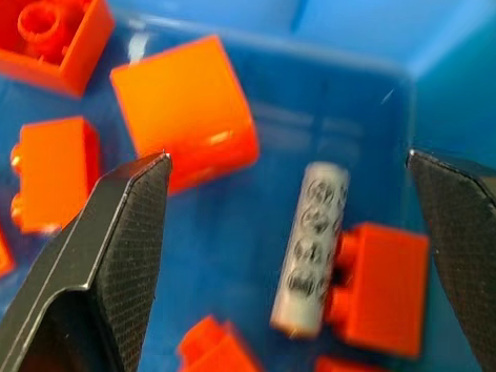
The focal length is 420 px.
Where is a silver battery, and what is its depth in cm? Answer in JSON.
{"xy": [310, 249], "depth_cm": 13.2}
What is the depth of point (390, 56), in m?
0.167
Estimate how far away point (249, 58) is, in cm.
17.0
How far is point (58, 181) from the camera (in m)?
0.129
